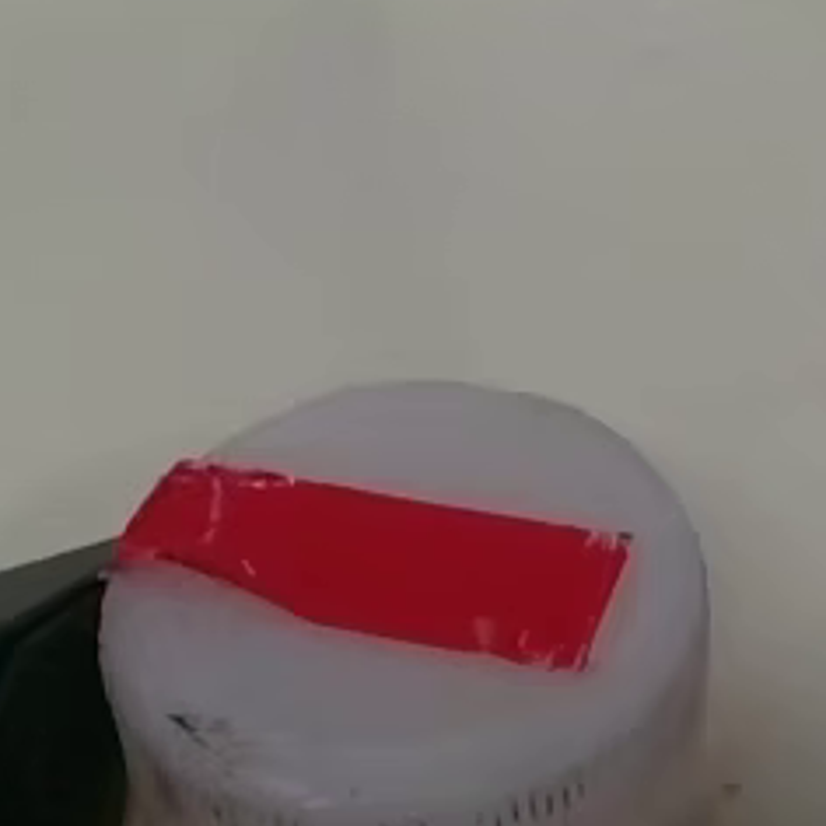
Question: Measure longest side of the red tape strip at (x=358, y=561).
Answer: 29mm

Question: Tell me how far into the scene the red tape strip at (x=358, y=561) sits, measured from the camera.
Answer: 82mm

